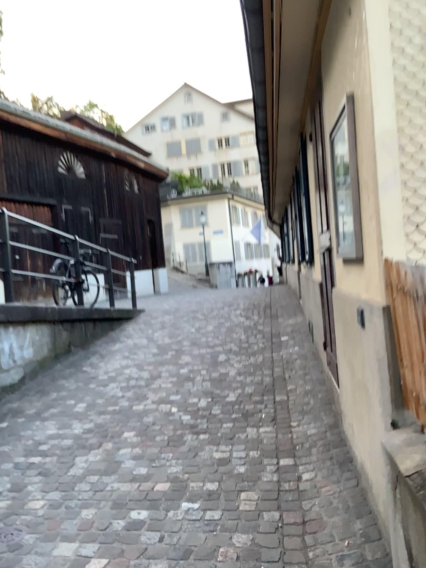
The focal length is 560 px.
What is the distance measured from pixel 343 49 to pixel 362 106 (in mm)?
452

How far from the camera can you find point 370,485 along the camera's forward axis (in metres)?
2.39

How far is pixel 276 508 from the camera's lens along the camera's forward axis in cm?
273

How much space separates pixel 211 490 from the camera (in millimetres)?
2988

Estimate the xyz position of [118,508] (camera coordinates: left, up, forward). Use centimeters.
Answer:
(48, -115, 288)

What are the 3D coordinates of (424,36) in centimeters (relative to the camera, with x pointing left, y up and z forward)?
(-75, 88, 194)

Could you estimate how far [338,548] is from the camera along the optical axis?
7.73 feet

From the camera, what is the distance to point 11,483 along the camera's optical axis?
329cm

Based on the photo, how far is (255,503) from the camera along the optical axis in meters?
2.80

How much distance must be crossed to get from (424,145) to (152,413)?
10.1ft

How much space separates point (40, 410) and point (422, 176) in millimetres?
3756

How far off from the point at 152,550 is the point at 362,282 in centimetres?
153

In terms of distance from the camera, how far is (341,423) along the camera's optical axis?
3513mm

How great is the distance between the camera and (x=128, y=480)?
3200 mm

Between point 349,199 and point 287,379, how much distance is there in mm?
2664

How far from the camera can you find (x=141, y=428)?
13.2ft

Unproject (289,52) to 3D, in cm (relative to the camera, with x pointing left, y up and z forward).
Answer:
(-55, 165, 392)
